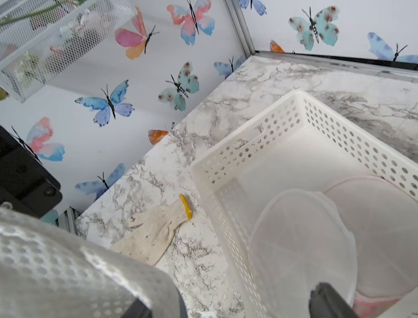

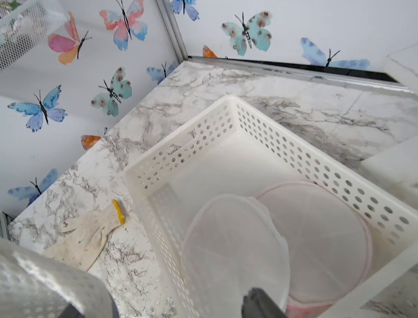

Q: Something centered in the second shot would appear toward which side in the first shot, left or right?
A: Right.
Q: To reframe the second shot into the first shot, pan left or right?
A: Left.
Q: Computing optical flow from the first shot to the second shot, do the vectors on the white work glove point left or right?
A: Left.
